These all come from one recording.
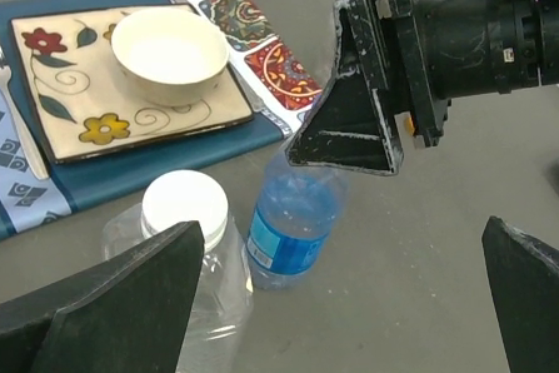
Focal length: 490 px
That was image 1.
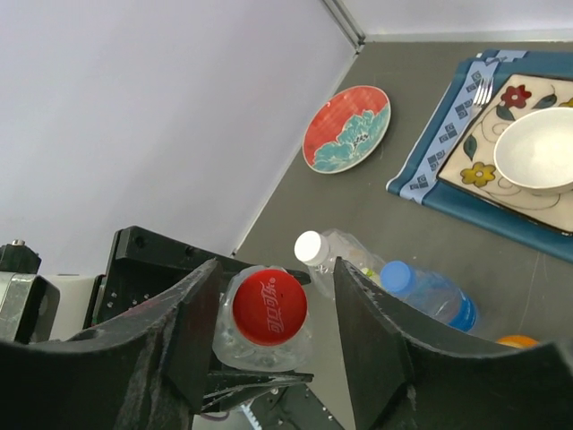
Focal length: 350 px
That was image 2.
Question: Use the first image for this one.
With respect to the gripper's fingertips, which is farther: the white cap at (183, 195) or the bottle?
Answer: bottle

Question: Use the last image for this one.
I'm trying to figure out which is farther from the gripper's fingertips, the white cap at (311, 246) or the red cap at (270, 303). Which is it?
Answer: white cap

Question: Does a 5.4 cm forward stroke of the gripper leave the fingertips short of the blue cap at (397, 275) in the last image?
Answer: yes

